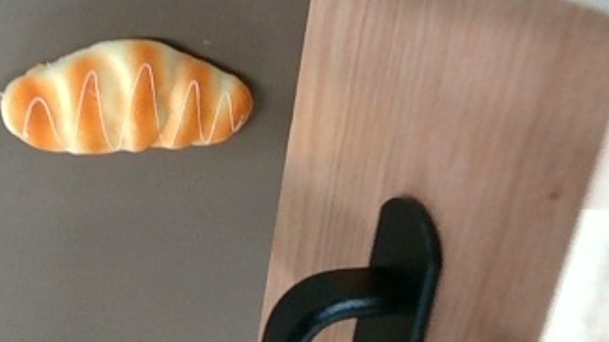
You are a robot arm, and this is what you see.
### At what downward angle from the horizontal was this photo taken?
59°

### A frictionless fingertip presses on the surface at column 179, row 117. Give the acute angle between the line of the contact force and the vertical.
8°

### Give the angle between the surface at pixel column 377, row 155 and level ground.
90°

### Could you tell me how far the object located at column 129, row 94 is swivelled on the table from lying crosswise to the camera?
6°

